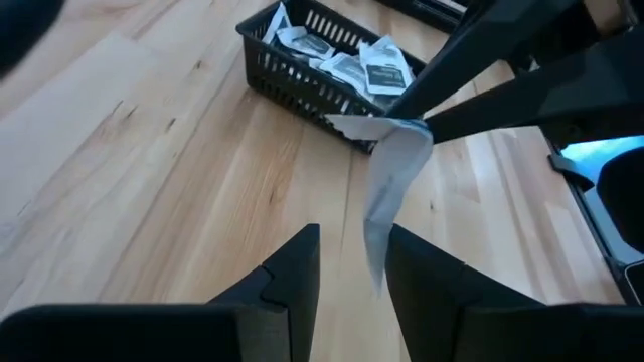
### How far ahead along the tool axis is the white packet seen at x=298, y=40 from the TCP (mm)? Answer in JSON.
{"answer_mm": 246}

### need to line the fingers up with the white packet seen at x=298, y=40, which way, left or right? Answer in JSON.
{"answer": "left"}

